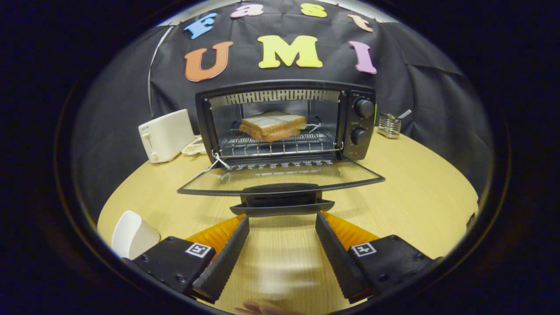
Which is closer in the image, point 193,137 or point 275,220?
point 275,220

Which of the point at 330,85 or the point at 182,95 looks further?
the point at 182,95

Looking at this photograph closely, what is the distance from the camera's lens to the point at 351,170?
0.276 m

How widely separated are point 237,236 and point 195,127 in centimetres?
79.9

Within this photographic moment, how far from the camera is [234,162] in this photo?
27.6 centimetres

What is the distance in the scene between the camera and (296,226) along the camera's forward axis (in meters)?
0.166

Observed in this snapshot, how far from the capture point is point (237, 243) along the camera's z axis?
9.8 cm

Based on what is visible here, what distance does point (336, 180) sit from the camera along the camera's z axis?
9.81 inches

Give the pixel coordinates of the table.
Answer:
(415, 192)

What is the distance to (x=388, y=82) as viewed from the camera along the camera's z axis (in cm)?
59.5

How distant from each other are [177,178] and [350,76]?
95.5cm

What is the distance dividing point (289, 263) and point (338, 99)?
0.956ft

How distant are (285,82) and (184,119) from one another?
1.451ft

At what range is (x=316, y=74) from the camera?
61.4cm

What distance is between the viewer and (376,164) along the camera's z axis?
0.298 meters

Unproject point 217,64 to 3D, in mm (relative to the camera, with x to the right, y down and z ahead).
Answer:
(-377, -618, 538)

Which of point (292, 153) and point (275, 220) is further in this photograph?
point (292, 153)

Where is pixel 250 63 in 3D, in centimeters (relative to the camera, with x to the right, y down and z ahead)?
(-18.1, -59.6, 56.7)

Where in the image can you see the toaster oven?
(286, 120)
